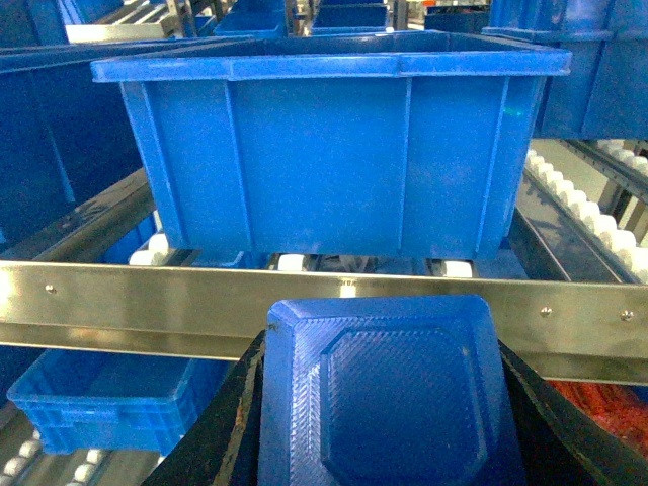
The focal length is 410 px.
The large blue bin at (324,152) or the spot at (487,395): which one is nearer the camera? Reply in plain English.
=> That would be the spot at (487,395).
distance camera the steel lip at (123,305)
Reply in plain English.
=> Close to 36.2 cm.
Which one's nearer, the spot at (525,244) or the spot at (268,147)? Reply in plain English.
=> Looks like the spot at (268,147).
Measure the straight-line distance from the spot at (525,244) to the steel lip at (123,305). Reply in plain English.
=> 38.4 cm
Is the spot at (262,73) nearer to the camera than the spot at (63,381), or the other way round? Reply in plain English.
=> It looks like the spot at (262,73) is nearer.
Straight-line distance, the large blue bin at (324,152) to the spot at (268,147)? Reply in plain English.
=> Around 4.5 cm.
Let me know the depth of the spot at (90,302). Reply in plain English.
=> Somewhere near 36.7 cm.
